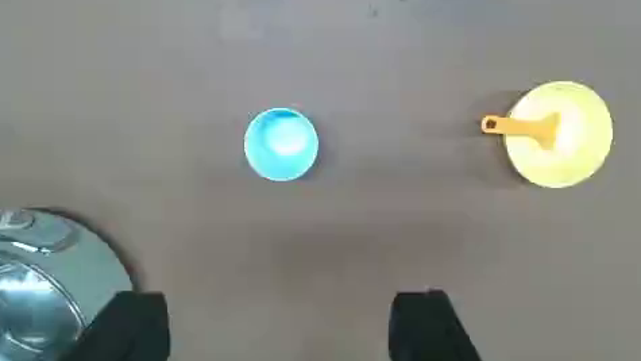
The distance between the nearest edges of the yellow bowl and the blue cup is 21.5cm.
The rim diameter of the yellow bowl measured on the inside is 10.7cm.
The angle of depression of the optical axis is 77°.
